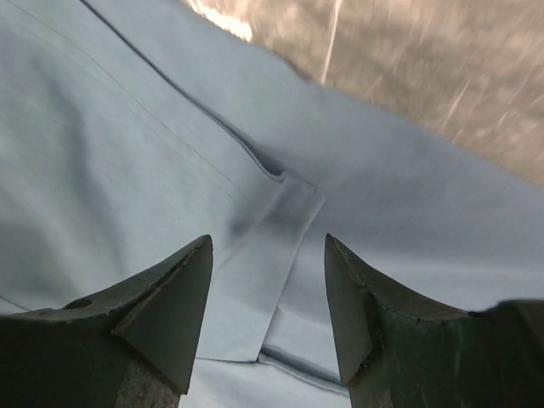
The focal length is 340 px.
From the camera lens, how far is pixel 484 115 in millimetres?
159

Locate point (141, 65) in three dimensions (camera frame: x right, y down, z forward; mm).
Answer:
(-65, -65, 156)

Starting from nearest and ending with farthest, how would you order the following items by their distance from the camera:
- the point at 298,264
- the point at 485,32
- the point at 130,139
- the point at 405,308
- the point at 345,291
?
1. the point at 405,308
2. the point at 345,291
3. the point at 485,32
4. the point at 130,139
5. the point at 298,264

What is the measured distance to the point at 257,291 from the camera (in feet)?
0.679

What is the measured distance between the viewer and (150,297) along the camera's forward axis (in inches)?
3.20

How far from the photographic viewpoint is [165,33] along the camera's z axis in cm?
15.0

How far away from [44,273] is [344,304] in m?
0.200

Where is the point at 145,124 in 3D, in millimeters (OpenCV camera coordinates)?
(-67, -39, 168)

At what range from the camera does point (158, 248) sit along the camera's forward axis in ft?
0.647

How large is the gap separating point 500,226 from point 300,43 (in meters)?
0.145

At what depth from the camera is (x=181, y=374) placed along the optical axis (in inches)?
4.07

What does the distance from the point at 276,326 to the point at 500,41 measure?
19.6 centimetres

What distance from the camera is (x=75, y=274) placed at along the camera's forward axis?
0.682ft

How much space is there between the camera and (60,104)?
165 millimetres

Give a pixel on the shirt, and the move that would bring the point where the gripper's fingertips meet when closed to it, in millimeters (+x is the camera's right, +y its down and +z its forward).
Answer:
[272, 254], offset (2, 12, 47)

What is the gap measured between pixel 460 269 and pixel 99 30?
0.746ft

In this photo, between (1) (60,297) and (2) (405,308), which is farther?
(1) (60,297)

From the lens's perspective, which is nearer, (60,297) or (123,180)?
(123,180)
